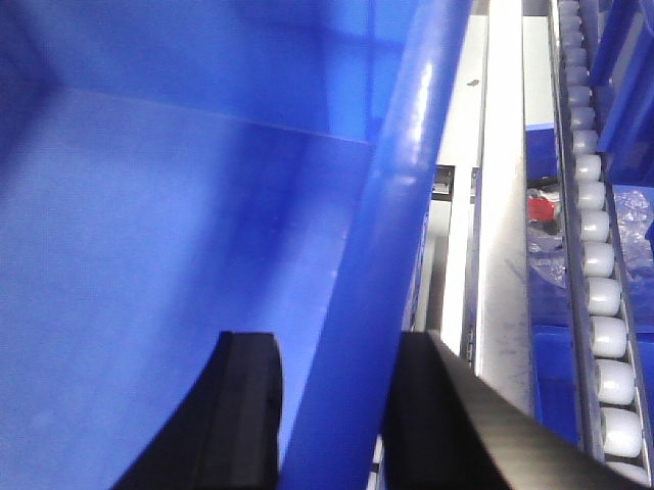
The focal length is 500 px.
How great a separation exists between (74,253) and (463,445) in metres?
0.28

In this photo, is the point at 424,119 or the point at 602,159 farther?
the point at 602,159

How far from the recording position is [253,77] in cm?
28.9

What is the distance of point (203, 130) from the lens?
0.33 m

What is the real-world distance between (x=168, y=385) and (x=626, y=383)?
0.30m

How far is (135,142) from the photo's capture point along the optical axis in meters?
0.33

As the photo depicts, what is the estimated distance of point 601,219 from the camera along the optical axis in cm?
44.8

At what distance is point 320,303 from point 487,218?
0.20 m

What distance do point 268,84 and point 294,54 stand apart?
33 mm

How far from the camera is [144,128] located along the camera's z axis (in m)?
0.33

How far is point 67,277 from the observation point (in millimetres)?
291

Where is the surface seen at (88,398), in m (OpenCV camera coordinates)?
(-0.121, 0.086, 0.263)

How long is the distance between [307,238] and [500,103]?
31.0 cm

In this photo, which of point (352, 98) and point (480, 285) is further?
point (480, 285)

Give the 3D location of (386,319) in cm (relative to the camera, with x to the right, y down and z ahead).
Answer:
(1.3, 1.8, 10.5)

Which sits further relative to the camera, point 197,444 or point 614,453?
point 614,453

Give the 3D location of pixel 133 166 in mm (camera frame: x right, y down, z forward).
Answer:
(-120, -39, 319)

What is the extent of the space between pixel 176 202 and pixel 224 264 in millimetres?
51

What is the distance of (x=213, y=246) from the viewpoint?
0.29 meters

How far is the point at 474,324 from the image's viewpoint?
35.4 centimetres

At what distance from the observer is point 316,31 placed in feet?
0.80

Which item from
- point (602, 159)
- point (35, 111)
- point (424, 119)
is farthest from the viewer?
point (602, 159)

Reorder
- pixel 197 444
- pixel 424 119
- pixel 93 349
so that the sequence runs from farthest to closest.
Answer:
pixel 93 349 → pixel 424 119 → pixel 197 444
